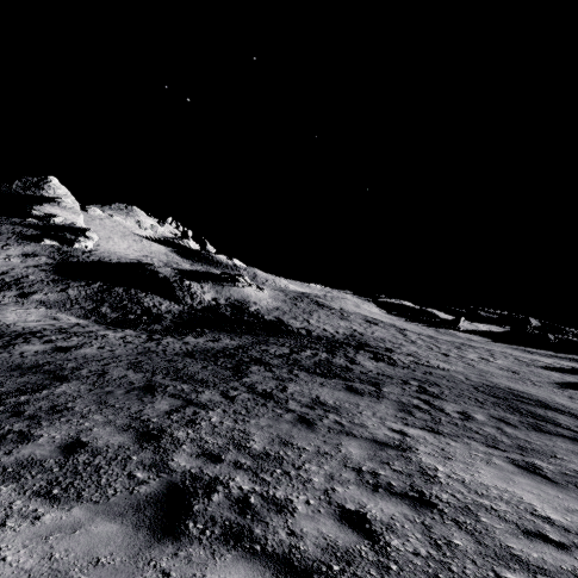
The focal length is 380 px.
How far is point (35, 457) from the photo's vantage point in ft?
18.0

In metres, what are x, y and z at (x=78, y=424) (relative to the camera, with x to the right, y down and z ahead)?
(-3.54, 2.29, 6.88)

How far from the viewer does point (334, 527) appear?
4.05m

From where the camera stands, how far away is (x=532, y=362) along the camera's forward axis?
2869cm

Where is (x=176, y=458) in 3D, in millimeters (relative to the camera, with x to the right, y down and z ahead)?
(-1533, 2354, 5586)

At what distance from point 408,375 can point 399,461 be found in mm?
9957

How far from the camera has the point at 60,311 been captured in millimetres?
27980

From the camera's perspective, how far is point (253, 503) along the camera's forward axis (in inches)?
176

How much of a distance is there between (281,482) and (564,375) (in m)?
26.0

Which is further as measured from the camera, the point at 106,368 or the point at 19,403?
the point at 106,368

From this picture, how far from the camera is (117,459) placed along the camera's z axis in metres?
5.49

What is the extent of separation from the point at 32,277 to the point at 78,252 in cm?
1843

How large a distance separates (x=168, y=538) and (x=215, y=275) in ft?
146

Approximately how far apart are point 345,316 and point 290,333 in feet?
55.4

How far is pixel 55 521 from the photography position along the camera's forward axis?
3.92 metres

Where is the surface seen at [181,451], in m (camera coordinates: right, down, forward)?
(-1.54, 2.37, 5.86)

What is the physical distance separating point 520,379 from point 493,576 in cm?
1860

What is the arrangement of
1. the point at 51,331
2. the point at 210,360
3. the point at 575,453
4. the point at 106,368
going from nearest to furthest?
the point at 575,453 < the point at 106,368 < the point at 210,360 < the point at 51,331

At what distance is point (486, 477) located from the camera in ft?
19.1

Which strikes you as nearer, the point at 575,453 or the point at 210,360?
the point at 575,453

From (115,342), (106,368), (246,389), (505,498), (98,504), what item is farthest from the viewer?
(115,342)

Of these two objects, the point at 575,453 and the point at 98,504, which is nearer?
the point at 98,504

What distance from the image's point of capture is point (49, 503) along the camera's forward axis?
4292 mm
